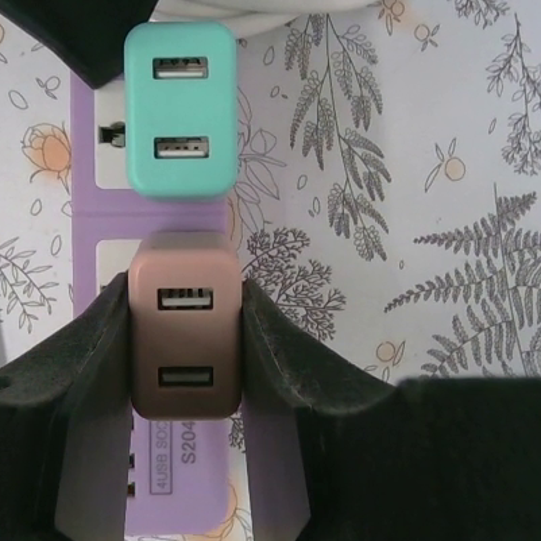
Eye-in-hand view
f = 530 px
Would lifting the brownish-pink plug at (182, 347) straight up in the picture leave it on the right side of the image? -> No.
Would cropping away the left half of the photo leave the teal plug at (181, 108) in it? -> No.
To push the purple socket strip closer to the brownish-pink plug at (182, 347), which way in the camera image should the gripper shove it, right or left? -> Right.
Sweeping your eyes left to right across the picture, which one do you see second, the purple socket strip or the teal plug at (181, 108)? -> The teal plug.
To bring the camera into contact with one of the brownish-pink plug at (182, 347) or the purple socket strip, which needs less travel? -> The brownish-pink plug.
